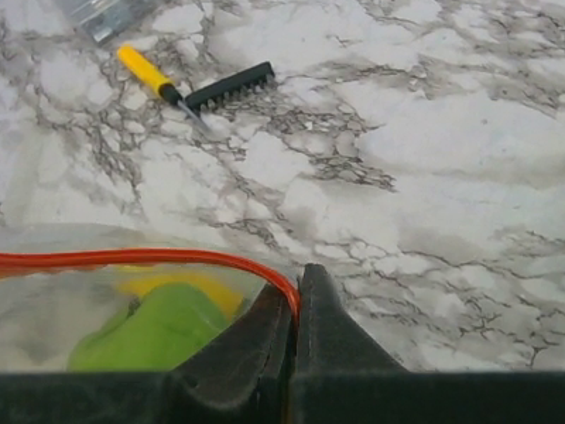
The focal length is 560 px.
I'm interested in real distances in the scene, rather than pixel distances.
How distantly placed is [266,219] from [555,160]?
201 mm

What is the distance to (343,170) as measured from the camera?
0.399 meters

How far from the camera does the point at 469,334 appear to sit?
1.040 ft

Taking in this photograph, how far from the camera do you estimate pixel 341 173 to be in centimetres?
39.9

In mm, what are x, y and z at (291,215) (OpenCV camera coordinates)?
(7, 2, 394)

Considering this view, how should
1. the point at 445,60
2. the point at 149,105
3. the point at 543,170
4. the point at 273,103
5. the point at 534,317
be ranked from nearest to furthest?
the point at 534,317 → the point at 543,170 → the point at 445,60 → the point at 273,103 → the point at 149,105

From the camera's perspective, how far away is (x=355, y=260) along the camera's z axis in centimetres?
36.3

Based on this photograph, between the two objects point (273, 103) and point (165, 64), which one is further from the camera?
point (165, 64)

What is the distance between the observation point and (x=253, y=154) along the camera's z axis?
432mm

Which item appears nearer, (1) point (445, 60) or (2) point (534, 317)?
(2) point (534, 317)

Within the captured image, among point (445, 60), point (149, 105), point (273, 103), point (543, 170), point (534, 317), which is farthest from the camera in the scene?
point (149, 105)

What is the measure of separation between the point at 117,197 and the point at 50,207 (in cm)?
6.4

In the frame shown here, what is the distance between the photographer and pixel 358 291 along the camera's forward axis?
35.2 cm

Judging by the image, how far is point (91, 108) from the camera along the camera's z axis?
0.518 m

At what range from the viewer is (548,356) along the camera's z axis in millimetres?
297

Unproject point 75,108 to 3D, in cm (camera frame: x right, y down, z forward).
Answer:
(-19.0, -9.6, 52.4)

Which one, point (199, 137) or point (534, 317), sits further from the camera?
point (199, 137)

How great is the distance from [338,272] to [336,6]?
25.1cm

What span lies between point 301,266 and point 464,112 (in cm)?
16.1

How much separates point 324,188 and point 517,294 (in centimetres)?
14.9

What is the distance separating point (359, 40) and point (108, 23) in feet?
0.819

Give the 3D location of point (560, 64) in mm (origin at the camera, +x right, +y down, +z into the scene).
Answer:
(201, -107, 384)

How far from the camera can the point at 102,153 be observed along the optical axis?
19.07 inches
